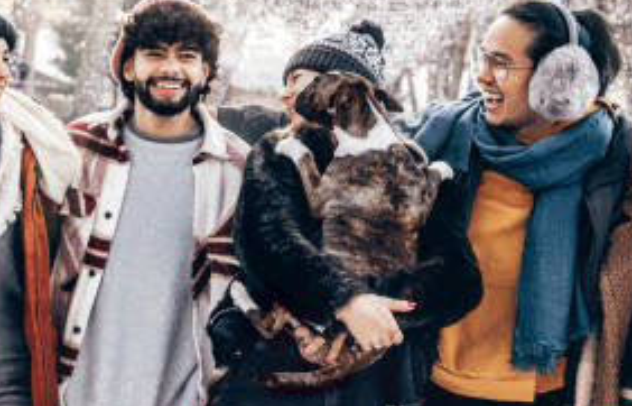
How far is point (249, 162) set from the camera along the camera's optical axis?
266cm

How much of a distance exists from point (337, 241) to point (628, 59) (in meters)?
10.8

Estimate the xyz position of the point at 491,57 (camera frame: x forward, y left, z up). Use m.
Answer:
(3.04, -0.50, 0.42)

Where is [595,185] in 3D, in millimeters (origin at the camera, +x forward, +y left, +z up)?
(2925, -752, 47)

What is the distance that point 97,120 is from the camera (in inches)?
117

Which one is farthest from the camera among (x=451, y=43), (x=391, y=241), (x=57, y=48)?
(x=57, y=48)

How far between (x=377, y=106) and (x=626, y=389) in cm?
101

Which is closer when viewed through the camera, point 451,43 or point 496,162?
point 496,162

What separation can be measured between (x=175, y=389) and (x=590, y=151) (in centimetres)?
131

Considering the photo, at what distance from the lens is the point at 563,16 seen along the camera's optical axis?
3.04m

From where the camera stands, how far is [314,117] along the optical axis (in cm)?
272

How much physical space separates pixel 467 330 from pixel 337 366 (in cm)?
51

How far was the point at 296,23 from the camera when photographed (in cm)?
2412

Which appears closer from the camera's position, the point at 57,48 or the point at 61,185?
the point at 61,185

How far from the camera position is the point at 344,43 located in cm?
299

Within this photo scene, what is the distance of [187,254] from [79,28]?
3937 centimetres

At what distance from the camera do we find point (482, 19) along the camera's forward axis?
67.6 feet

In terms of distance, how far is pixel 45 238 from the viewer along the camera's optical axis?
2713 millimetres

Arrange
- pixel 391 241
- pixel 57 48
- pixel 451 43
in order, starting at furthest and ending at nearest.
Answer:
pixel 57 48 → pixel 451 43 → pixel 391 241

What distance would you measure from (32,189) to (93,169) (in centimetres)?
21

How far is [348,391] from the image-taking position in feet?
8.94

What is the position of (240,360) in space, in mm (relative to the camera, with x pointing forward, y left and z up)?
(2691, 198, -414)

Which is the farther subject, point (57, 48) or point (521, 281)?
point (57, 48)
